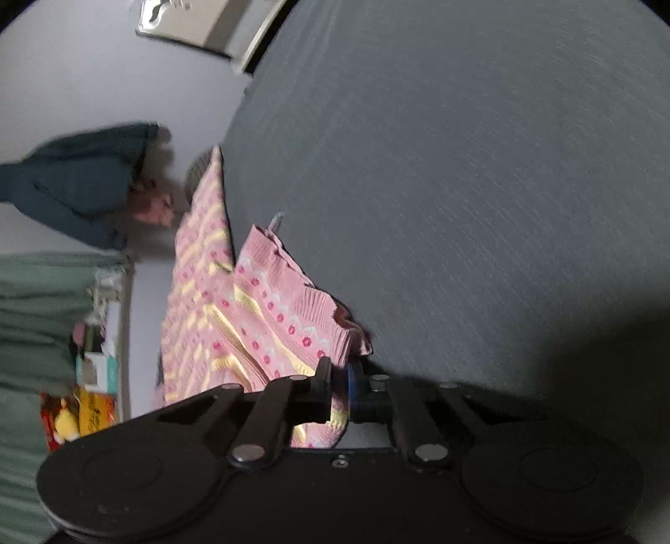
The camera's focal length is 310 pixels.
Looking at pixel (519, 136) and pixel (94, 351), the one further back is pixel (94, 351).
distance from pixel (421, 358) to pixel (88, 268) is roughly 157.7 centimeters
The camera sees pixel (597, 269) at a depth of 6.3 centimeters.
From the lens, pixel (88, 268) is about 110.2 centimeters away.
